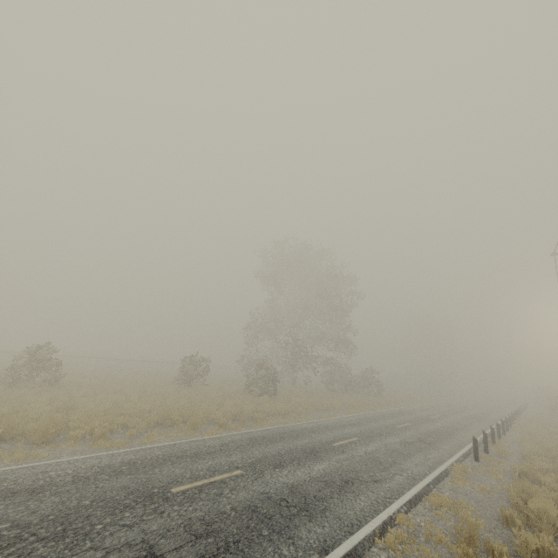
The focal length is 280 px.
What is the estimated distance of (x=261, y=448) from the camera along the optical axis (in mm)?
10516

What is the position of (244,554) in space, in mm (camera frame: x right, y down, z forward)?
(-612, 4903, 4957)

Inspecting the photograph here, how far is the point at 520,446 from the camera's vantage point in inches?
658

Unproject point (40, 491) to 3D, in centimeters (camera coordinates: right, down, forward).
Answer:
(-526, 468, 615)

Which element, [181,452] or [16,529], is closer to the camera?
[16,529]

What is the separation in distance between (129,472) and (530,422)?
33.7 meters

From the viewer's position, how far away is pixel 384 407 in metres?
27.2

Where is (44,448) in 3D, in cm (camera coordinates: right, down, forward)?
(-763, 553, 909)

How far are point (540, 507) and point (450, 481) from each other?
2.84 meters

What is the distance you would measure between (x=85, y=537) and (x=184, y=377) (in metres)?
21.8

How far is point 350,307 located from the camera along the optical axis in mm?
31625

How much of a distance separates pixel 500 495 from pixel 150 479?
11.1 meters

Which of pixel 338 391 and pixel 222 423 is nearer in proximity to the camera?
pixel 222 423

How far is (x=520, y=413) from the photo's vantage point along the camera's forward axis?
106ft

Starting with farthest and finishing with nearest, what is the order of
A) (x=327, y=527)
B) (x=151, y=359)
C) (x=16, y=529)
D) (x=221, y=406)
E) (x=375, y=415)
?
(x=151, y=359) > (x=375, y=415) > (x=221, y=406) > (x=327, y=527) > (x=16, y=529)

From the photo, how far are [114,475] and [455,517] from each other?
9.13m

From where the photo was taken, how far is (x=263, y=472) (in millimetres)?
8383

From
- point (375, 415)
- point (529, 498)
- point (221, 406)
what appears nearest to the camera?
point (529, 498)

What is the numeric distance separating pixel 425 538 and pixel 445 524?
125cm

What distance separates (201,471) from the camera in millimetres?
7992

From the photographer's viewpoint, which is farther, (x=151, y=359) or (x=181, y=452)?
(x=151, y=359)

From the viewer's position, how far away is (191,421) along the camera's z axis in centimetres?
1312

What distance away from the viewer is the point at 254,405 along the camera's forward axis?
720 inches
